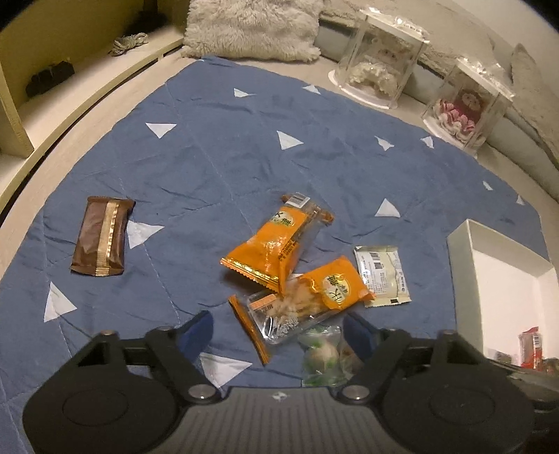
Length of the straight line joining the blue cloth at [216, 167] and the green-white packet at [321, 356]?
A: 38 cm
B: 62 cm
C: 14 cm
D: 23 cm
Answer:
D
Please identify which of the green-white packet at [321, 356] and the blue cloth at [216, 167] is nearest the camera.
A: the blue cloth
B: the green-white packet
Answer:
B
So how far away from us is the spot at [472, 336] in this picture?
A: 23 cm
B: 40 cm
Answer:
A
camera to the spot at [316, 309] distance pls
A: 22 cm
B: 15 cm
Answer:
A
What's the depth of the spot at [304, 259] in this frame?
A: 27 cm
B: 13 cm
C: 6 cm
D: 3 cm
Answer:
A
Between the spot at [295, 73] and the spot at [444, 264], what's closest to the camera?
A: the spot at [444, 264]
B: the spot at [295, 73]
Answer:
A
